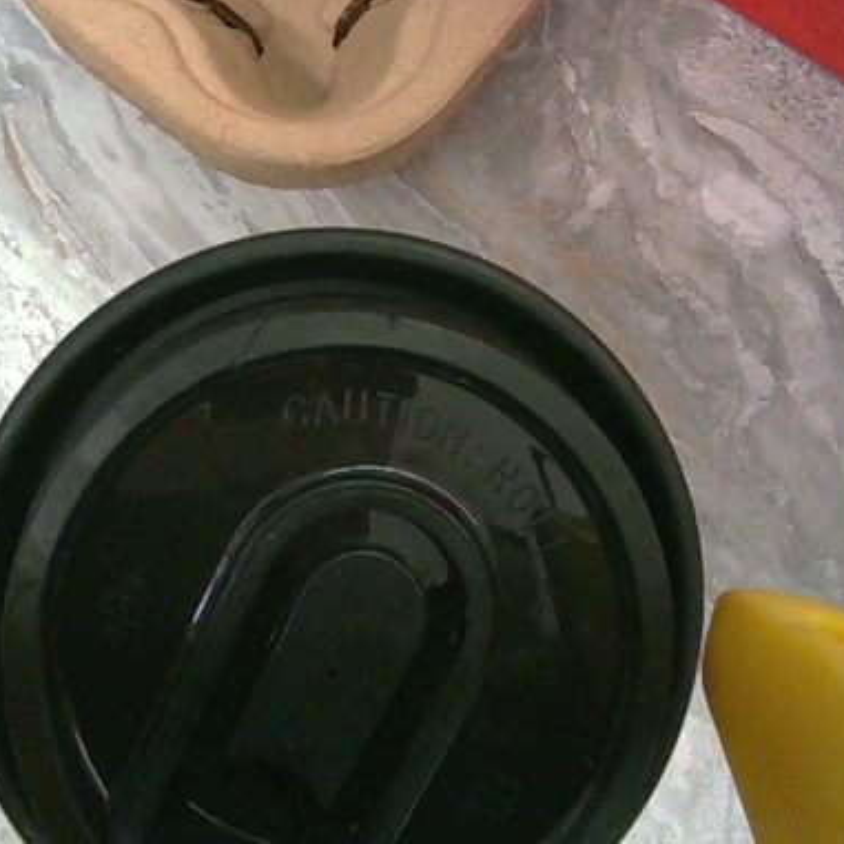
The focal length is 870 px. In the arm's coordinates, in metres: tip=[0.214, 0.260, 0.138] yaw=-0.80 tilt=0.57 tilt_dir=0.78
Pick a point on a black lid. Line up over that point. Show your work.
Black lid: pixel (328, 546)
Going straight down, the gripper lands at: (318, 640)
Error right in the image ≈ 0.001 m
Error up in the image ≈ 0.011 m
Image right, in the arm's axes = (cos(yaw), sin(yaw)) = (cos(-0.80), sin(-0.80)) = (0.697, -0.717)
Image up, in the arm's axes = (-sin(yaw), cos(yaw)) = (0.717, 0.697)
Move = error right · image right + error up · image up = 0.001 · (0.697, -0.717) + 0.011 · (0.717, 0.697) = (0.009, 0.007) m
Goal = tip + move = (0.214, 0.260) + (0.009, 0.007) = (0.223, 0.267) m
Distance to move = √(0.009² + 0.007²) = 0.011 m
Lined up to begin with (within 0.02 m)? 0.011 < 0.02, so yes
